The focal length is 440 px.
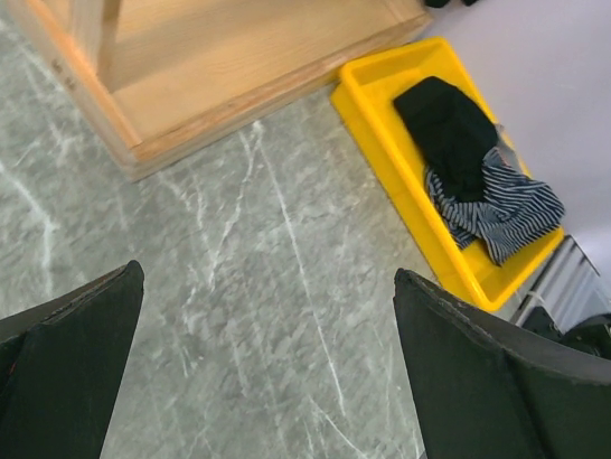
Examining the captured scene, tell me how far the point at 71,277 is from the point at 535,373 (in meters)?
0.409

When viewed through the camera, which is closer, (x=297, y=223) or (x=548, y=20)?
(x=297, y=223)

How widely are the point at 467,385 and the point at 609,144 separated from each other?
0.772 m

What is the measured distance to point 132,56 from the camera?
482mm

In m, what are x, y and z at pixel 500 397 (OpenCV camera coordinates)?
(0.034, 0.029, 0.077)

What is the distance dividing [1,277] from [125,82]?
23.7 cm

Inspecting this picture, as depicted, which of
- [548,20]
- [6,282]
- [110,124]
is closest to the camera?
[6,282]

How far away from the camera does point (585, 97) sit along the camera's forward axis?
686 mm

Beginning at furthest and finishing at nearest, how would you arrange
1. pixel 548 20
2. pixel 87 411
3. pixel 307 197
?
pixel 548 20 → pixel 307 197 → pixel 87 411

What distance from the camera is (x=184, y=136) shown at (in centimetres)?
43.2

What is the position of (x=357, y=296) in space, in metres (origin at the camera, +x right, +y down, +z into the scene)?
(0.063, 0.081, 0.541)

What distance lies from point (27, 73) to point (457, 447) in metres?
0.498

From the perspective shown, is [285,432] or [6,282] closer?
[6,282]

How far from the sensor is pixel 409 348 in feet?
0.436

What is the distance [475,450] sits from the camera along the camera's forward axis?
0.088 meters

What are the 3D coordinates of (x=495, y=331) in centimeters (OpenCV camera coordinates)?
(3.9, 2.1, 9.2)

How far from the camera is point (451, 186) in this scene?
650 mm

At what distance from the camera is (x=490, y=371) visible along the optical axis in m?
0.081

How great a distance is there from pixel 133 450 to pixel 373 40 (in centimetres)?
58.7

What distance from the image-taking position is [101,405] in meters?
0.116

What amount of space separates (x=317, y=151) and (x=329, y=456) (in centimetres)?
36.1

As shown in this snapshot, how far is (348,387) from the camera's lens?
19.61 inches

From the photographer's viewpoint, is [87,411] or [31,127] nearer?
[87,411]
